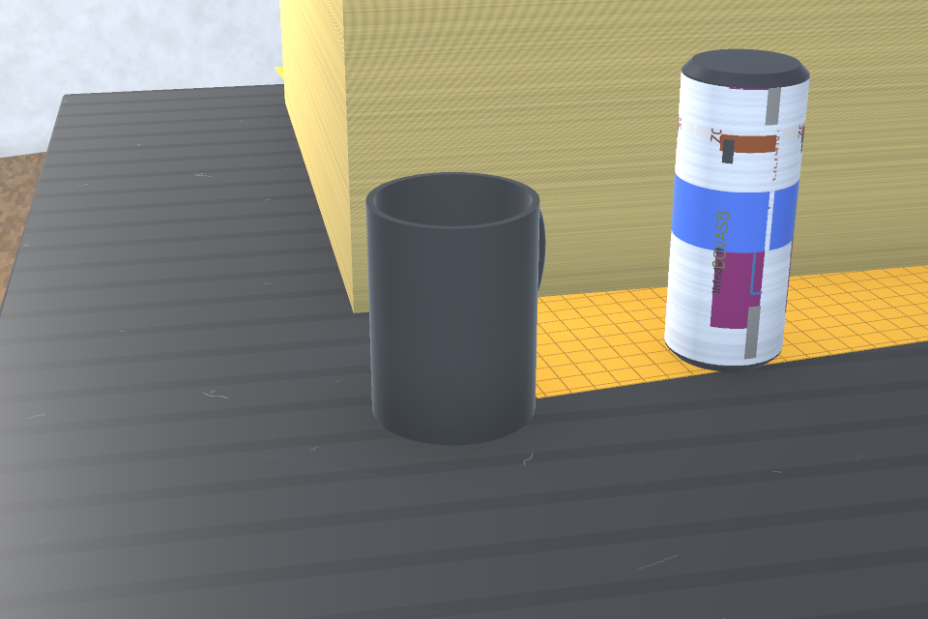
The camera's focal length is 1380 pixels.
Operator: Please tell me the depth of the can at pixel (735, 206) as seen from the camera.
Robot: 57 cm.
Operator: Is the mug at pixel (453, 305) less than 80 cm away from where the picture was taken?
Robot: Yep.
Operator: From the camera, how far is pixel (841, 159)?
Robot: 69 cm.
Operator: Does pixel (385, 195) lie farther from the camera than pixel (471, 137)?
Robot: Nope.
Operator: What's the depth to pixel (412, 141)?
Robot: 64 cm.
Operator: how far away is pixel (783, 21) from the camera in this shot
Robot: 66 cm.
